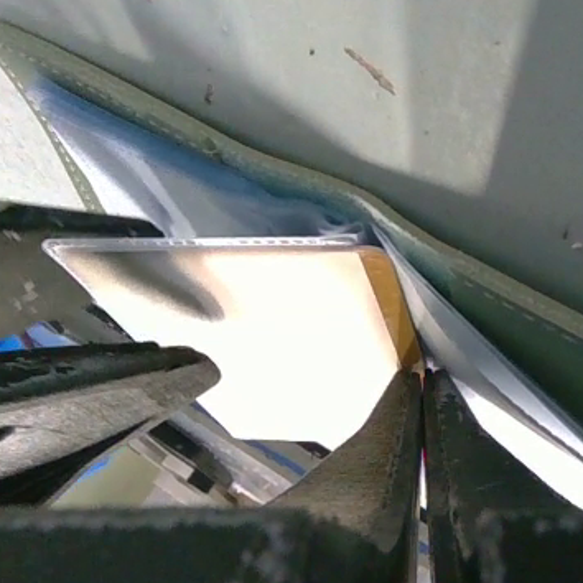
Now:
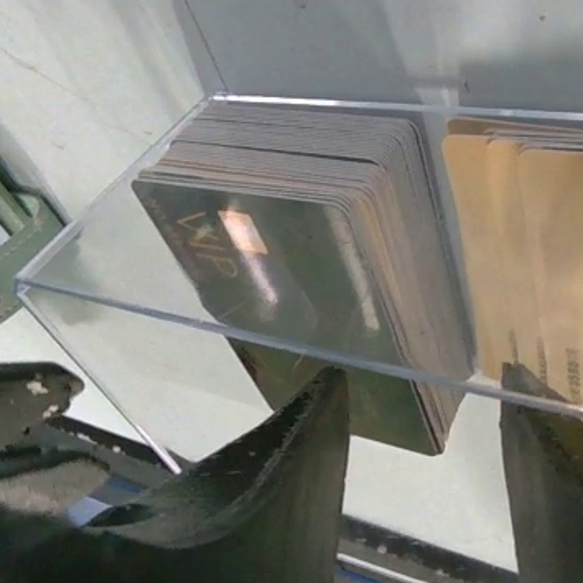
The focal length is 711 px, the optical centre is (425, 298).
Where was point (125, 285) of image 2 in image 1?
out of view
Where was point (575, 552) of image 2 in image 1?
on the gripper
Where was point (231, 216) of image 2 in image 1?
out of view
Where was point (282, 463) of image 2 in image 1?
on the gripper
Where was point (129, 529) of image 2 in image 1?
on the gripper
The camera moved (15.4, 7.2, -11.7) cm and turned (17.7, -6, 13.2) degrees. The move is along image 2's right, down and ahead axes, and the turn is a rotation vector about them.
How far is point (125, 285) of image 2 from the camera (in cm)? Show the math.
Match in image 1: out of view, so can't triangulate
Depth ≈ 12.6 cm
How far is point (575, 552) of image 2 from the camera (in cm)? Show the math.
Match in image 1: it moves with the camera, so can't triangulate
Depth ≈ 7.4 cm
